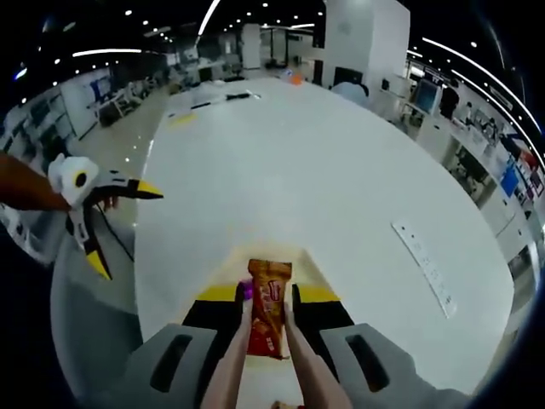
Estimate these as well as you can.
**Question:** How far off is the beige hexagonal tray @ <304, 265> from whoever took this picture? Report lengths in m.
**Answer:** That's 0.291 m.

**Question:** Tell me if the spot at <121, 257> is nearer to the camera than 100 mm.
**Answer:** no

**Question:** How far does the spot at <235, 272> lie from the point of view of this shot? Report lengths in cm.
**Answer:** It's about 28.8 cm away.

